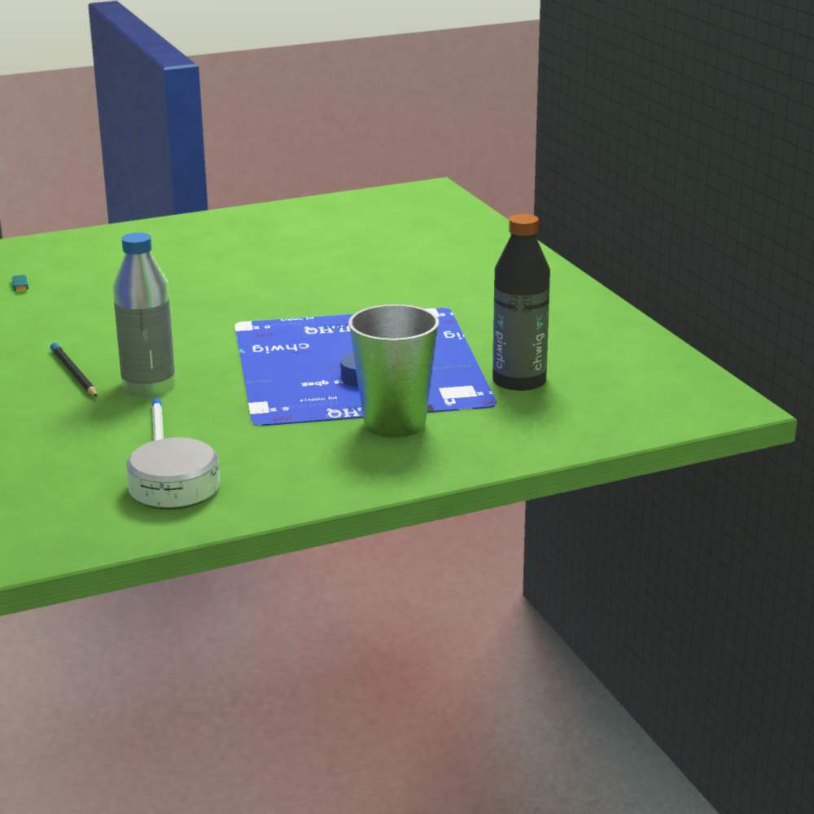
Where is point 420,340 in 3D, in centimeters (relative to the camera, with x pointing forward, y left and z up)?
(154.2, -1.3, 6.4)

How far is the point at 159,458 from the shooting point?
1.49 meters

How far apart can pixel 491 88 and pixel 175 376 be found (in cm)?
420.6

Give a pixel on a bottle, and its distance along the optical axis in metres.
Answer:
(143, 321), 1.647 metres

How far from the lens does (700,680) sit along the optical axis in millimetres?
2223

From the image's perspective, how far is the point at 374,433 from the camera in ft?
5.25

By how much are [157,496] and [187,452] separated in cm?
5.8

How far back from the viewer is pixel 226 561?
1429 millimetres

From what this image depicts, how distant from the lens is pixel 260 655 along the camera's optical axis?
102.10 inches

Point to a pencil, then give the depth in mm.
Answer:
[157, 419], 1617 mm

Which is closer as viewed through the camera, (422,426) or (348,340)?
(422,426)

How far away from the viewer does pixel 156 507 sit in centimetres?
146.7

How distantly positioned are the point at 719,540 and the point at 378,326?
71.1 centimetres

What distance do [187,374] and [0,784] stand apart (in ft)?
2.91

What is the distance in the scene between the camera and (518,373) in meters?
1.68

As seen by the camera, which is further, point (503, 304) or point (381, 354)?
point (503, 304)

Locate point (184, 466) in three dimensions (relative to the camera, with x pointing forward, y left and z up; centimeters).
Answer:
(147.2, 20.5, -5.4)

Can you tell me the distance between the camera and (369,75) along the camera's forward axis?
5.93 meters

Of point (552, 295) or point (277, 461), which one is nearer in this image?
point (277, 461)
